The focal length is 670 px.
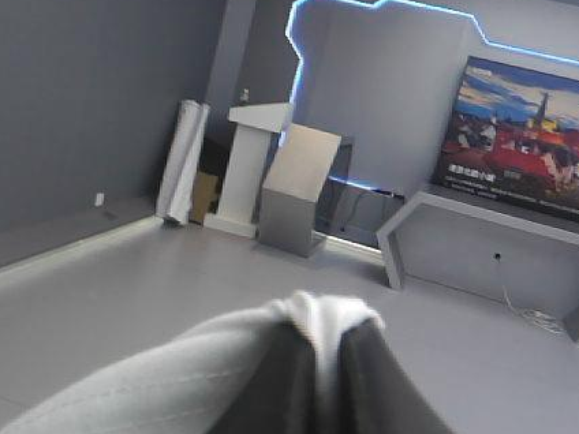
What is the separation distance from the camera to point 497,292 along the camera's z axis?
3.395 meters

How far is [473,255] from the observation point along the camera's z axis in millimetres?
3381

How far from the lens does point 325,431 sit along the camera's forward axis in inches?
4.30

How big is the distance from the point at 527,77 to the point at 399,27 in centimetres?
66.9

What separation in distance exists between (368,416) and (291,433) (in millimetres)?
10

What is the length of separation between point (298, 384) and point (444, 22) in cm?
337.8

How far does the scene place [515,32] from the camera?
318.9 cm

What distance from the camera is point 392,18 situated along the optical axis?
328.3cm

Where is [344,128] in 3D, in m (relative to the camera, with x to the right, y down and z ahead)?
(0.285, -0.455, 3.449)

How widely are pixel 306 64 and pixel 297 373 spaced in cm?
341.8

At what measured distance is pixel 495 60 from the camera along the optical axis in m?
3.248

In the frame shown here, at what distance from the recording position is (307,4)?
11.010 feet

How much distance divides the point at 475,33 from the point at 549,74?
40.7cm

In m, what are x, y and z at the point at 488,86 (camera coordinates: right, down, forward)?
(0.979, -0.643, 3.275)

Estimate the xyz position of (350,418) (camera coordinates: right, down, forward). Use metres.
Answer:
(0.008, 0.026, 0.089)

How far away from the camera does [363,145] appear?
3445 mm

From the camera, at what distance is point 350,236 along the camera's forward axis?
3540 millimetres
